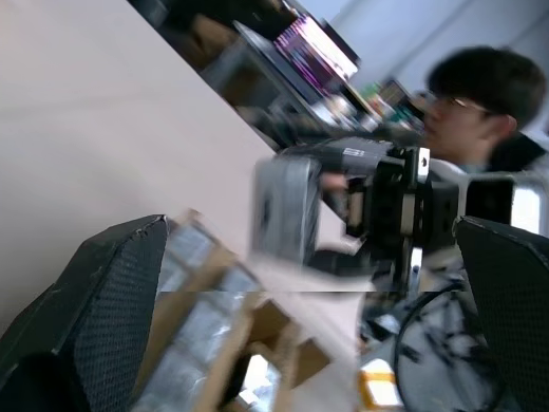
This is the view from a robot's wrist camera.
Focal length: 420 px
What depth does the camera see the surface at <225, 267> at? 282 mm
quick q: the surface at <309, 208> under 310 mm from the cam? Yep
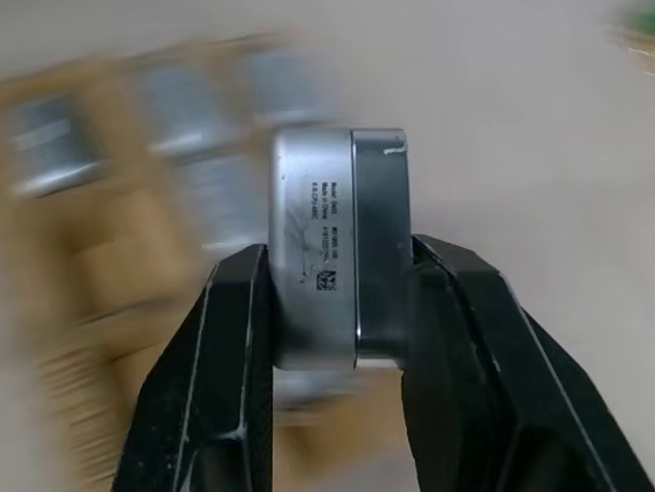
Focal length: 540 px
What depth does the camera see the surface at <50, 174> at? 180 mm
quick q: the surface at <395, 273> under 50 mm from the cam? Nope
